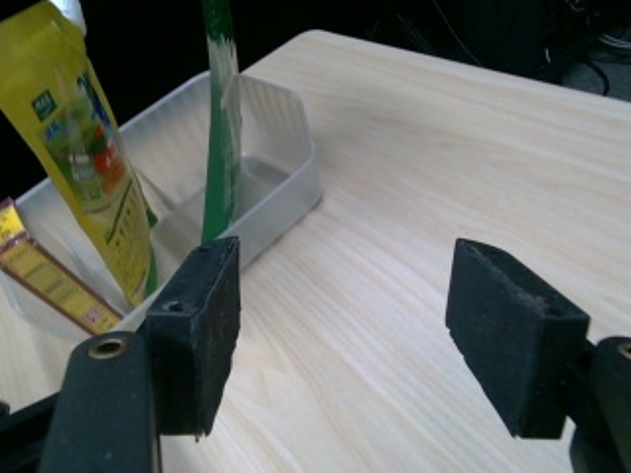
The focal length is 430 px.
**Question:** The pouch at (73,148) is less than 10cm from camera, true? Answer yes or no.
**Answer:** no

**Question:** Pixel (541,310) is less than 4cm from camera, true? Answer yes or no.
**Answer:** no

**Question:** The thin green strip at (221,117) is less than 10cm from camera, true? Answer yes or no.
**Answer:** no

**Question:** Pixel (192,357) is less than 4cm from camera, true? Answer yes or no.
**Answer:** no

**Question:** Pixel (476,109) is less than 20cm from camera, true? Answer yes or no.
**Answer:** no

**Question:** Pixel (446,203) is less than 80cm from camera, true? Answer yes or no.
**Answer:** yes

